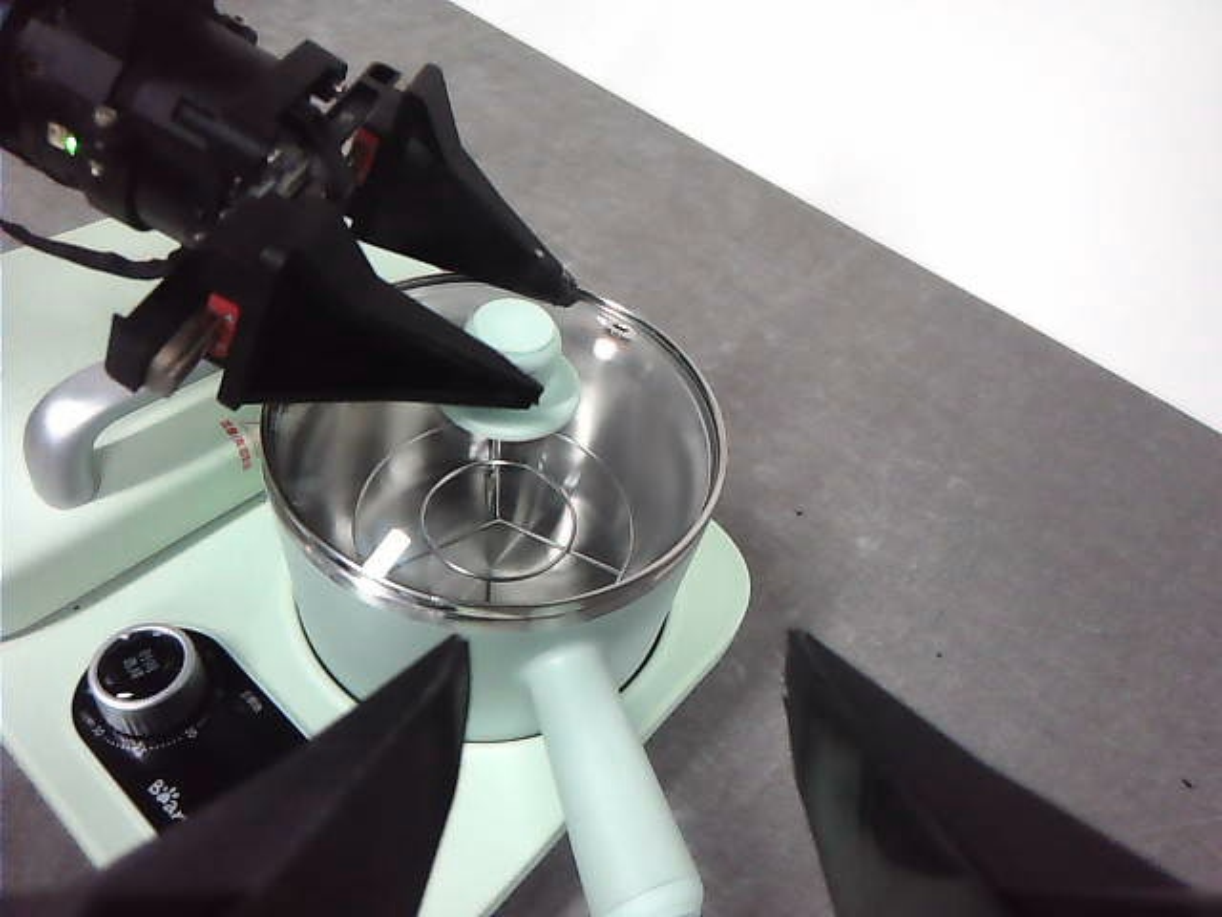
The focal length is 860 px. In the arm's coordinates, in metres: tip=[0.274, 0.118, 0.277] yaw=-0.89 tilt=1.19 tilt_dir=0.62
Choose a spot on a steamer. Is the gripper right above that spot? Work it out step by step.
Steamer: at (501, 512)
Where the gripper would land: below the image
Gap right in the image ≈ -0.029 m
Gap up in the image ≈ 0.163 m
Image right, in the arm's axes = (cos(yaw), sin(yaw)) = (cos(-0.89), sin(-0.89)) = (0.629, -0.777)
Image up, in the arm's axes = (-sin(yaw), cos(yaw)) = (0.777, 0.629)
Move = gap right × image right + gap up × image up = -0.029 × (0.629, -0.777) + 0.163 × (0.777, 0.629) = (0.108, 0.125) m
Goal = tip + move = (0.274, 0.118) + (0.108, 0.125) = (0.382, 0.243) m
Length of the move = √(0.108² + 0.125²) = 0.165 m
Lined up (within 0.02 m)? 0.165 ≥ 0.02, so no
